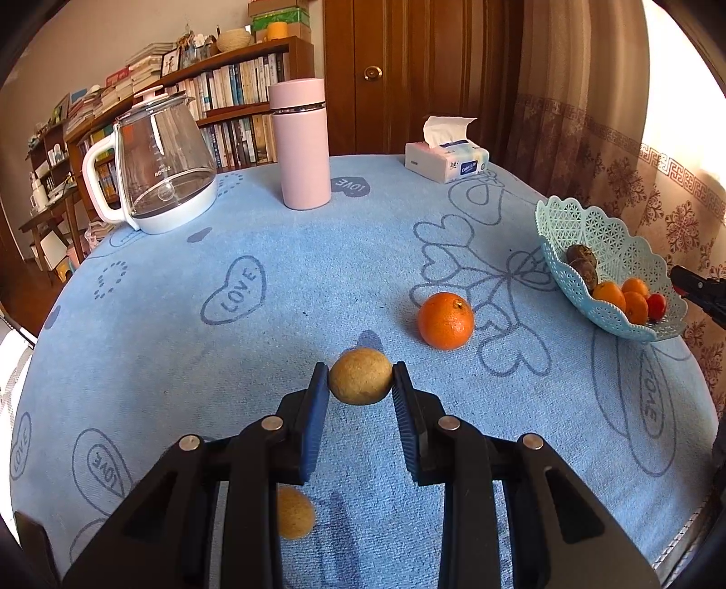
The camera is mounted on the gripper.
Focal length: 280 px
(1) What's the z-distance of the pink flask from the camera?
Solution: 237 mm.
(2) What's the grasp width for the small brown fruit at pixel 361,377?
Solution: 27 mm.
